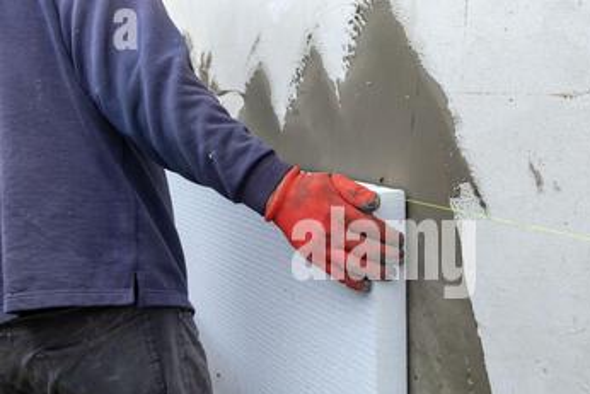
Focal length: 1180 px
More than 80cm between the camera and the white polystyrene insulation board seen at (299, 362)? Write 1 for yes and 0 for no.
1
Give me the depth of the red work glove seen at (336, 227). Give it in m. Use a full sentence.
The distance between the lens and the red work glove seen at (336, 227) is 1.49m.
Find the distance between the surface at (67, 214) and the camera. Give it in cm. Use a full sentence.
In camera coordinates, the surface at (67, 214) has a depth of 154cm.
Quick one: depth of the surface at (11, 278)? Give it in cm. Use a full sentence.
From where the picture was taken, the surface at (11, 278) is about 153cm away.
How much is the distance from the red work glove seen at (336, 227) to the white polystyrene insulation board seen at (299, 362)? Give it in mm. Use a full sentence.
In the real scene, the red work glove seen at (336, 227) and the white polystyrene insulation board seen at (299, 362) are separated by 346mm, point to point.
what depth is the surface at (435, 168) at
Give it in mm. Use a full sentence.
The distance between the lens and the surface at (435, 168) is 1487mm.
